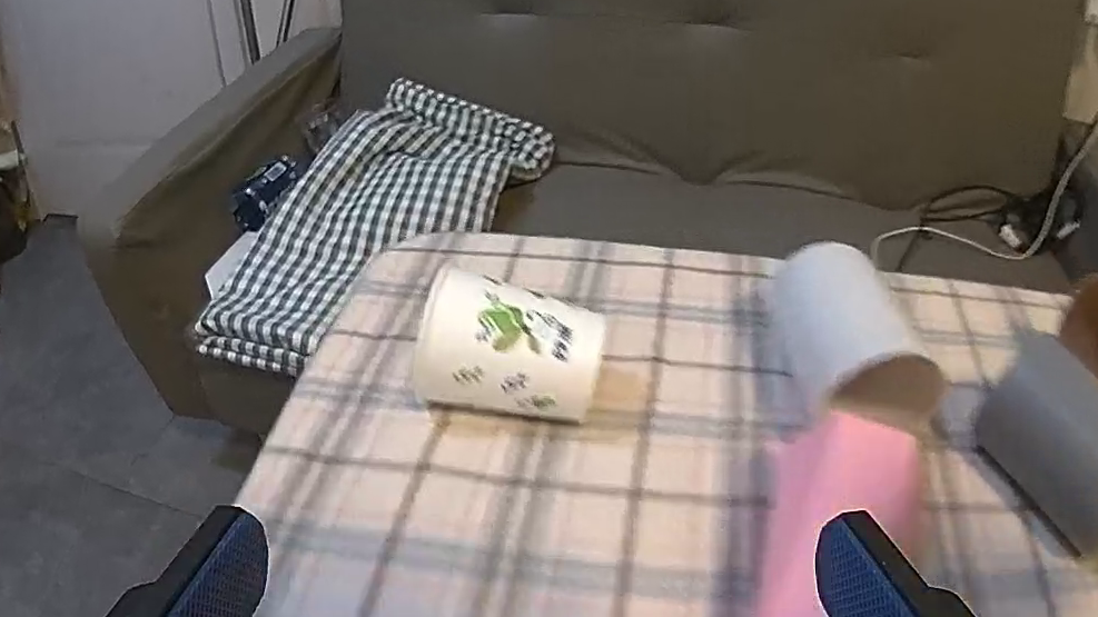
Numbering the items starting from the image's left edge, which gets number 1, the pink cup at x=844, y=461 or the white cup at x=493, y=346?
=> the white cup
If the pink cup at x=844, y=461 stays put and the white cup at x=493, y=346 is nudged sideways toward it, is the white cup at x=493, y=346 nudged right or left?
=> right
